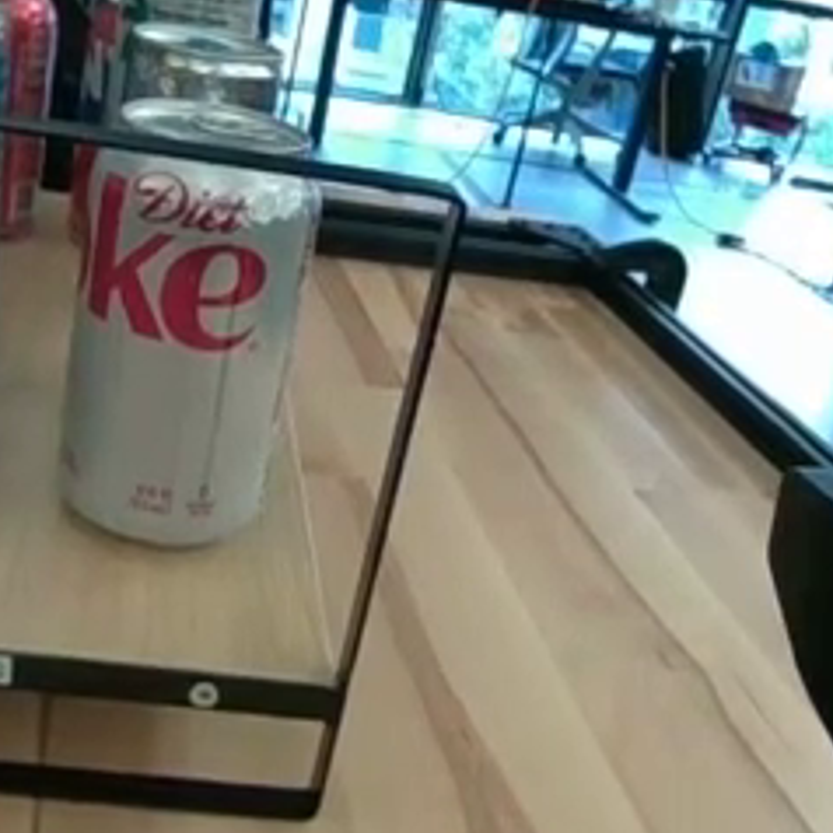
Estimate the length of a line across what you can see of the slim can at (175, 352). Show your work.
Real span ≈ 6.4 cm
Edge pixels: (70, 337), (288, 369)
Apparent span = sqrt((288 - 70)^2 + (369 - 337)^2) = 220 px
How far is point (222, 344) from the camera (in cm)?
31.5
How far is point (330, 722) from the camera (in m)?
0.308
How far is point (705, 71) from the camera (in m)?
4.182
